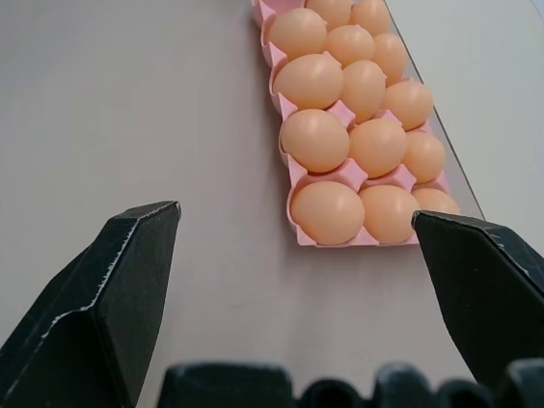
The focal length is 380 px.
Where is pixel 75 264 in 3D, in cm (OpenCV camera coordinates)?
(-3.3, 1.0, 6.4)

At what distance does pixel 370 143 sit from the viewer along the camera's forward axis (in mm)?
256

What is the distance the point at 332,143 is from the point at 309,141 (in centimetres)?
1.5

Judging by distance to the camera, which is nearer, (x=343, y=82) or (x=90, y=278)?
(x=90, y=278)

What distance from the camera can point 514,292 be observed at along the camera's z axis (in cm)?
6.5

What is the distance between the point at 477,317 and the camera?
3.00 inches

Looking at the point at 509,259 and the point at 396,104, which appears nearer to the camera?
the point at 509,259

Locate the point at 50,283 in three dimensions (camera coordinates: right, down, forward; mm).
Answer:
(-35, 13, 61)

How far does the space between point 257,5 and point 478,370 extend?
300 millimetres

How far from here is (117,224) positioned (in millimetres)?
72

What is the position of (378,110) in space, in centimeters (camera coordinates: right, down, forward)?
(8.2, -7.2, 29.0)

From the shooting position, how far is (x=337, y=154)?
240 millimetres

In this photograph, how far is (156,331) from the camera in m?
0.086

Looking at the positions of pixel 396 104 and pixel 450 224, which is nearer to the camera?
pixel 450 224

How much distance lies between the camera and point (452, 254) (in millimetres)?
84

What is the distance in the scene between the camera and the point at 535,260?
6.6 centimetres

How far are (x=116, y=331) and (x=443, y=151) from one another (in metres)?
0.274

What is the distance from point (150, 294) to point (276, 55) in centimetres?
22.6

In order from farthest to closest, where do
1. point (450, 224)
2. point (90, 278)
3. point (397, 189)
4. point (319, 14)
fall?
point (319, 14) > point (397, 189) > point (450, 224) > point (90, 278)

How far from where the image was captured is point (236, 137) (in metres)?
0.264

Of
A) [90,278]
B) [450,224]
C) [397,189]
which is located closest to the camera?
[90,278]
